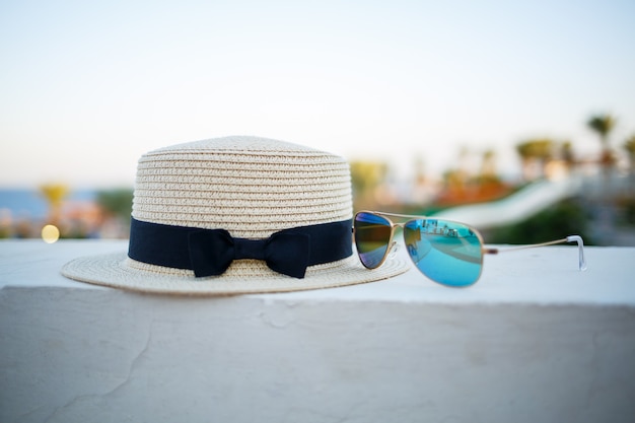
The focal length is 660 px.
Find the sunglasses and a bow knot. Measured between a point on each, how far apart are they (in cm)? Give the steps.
Sunglasses: at (432, 245), depth ~ 50.7 cm
Bow knot: at (233, 249), depth ~ 49.9 cm
Difference in the image plane ~ 15.2 cm
Depth difference = 50.7 - 49.9 = 0.8 cm
Straight-line distance = sqrt(difference in the image plane**2 + depth difference**2) = sqrt(15.2**2 + 0.8**2) = 15.2 cm
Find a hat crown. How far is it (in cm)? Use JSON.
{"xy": [241, 187], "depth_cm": 50.6}
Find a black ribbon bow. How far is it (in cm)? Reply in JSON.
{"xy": [229, 248], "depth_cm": 49.7}
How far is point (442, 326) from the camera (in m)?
0.452
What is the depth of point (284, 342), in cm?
46.3
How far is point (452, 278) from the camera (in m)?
0.491
